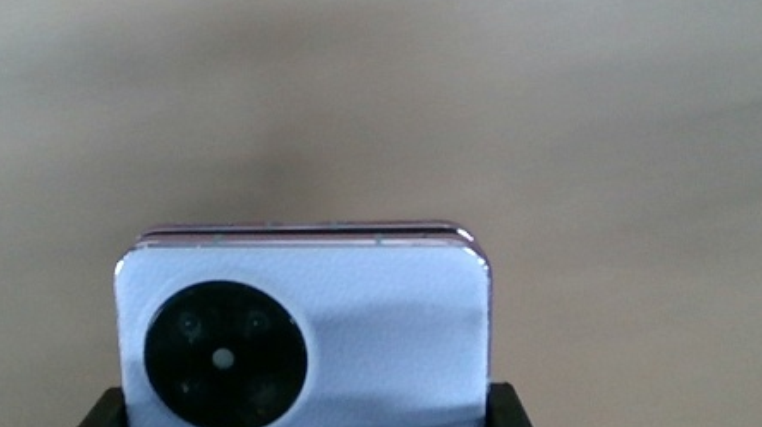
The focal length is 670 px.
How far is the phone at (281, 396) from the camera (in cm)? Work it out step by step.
Actual size ≈ 7.1 cm
Edge pixels: (126, 396), (484, 396)
Apparent size = 484 − 126 = 358 px
Distance = focal length × actual size / apparent size = 670 × 7.1 / 358 = 13.3 cm
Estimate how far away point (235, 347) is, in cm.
12.8
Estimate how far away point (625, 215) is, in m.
0.285
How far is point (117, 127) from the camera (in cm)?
29.3
